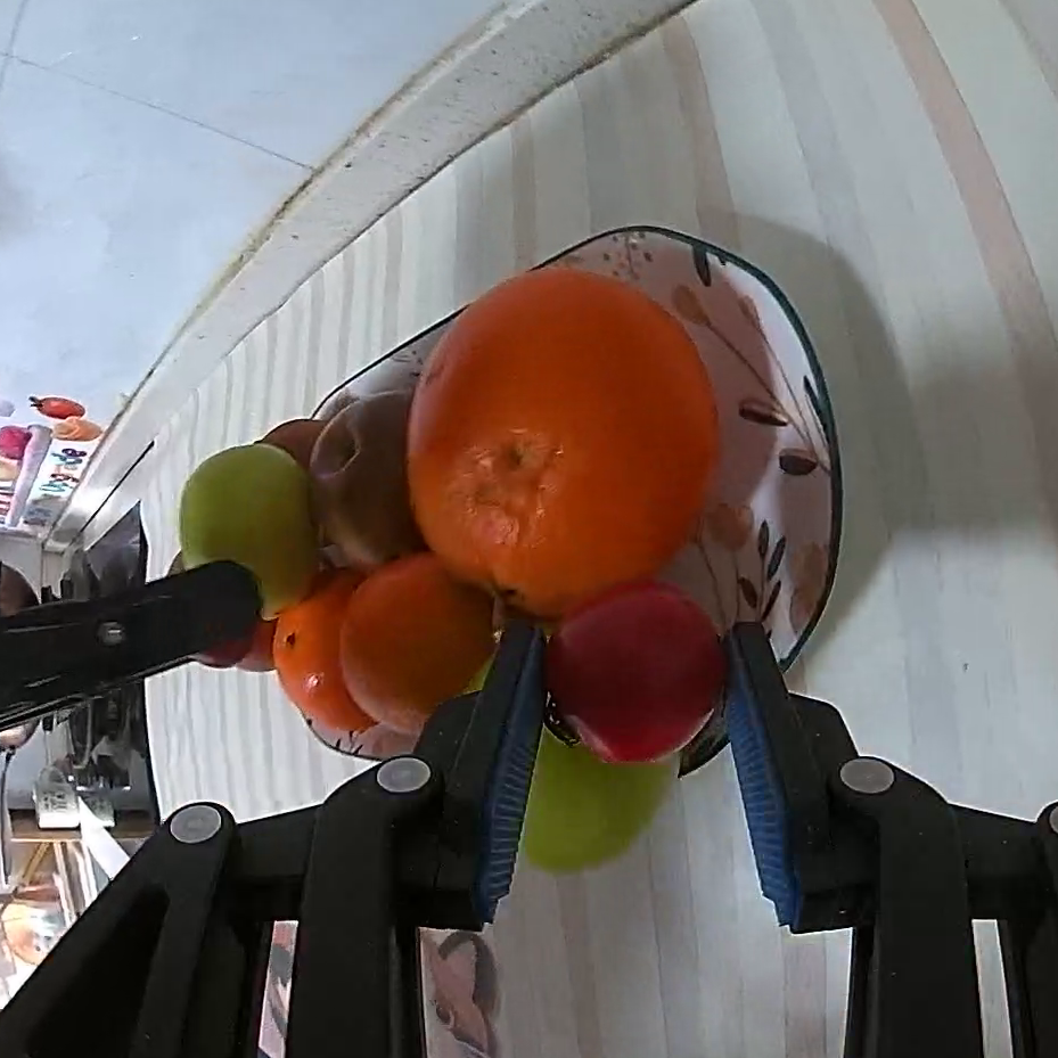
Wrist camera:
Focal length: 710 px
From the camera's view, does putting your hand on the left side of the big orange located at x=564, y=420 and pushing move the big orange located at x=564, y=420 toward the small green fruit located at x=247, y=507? No
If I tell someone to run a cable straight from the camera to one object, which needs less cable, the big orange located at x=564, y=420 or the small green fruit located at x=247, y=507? The big orange
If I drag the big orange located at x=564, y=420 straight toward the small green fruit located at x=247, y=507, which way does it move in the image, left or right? Left
